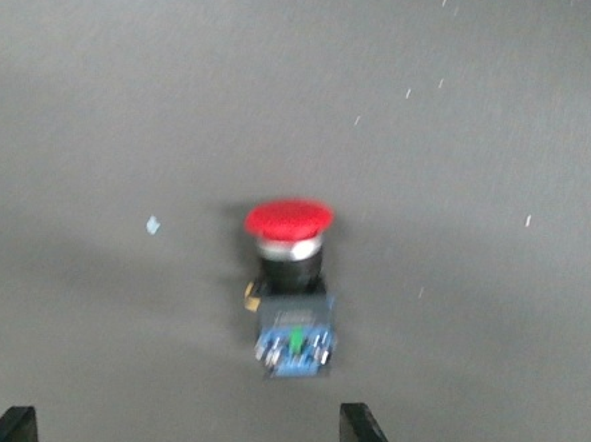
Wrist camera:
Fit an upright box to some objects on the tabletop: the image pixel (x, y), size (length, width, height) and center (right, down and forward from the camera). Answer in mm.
- red emergency stop button: [289, 221]; [37, 13, 34]; [-3, -1, 237] mm

